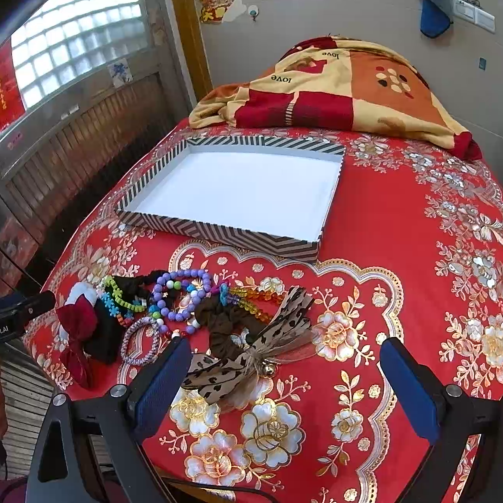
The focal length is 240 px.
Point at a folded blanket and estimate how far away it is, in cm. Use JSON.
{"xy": [334, 86], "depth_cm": 44.4}
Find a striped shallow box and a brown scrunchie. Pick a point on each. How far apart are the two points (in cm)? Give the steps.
Striped shallow box: pixel (217, 226), depth ≈ 26.0 cm
Brown scrunchie: pixel (225, 328), depth ≈ 20.8 cm
Offset across the image ≈ 10.3 cm
Depth offset = 26.0 − 20.8 = 5.2 cm
Total distance = √(offset across the image² + depth offset²) = √(10.3² + 5.2²) = 11.5 cm
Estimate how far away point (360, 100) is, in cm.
42.7
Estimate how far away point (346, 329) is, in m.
0.222
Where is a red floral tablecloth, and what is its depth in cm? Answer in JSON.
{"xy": [416, 246], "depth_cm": 26.9}
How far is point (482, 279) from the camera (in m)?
0.233
